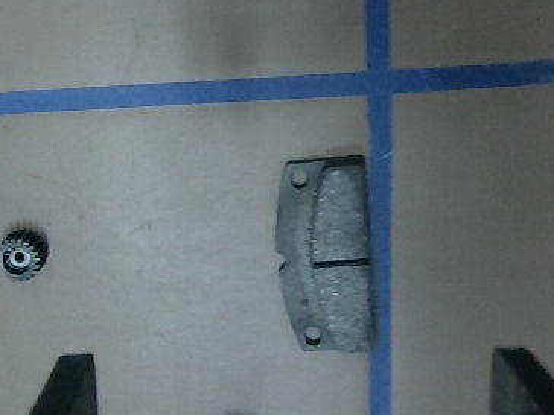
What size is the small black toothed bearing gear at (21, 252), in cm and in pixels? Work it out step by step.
Actual size ~ 2.2 cm
Endpoints: (6, 237), (39, 270)
Size in pixels = sqrt((39 - 6)**2 + (270 - 237)**2) = 47 px
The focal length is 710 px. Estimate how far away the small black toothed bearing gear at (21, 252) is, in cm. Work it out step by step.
Distance = focal length * actual size / size in pixels = 710 * 2.2 / 47 = 33.2 cm
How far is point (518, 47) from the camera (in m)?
0.295
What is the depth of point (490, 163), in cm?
30.7
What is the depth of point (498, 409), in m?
0.143
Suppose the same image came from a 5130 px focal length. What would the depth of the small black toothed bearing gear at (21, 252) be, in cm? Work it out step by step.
Distance = focal length * actual size / size in pixels = 5130 * 2.2 / 47 = 240.1 cm
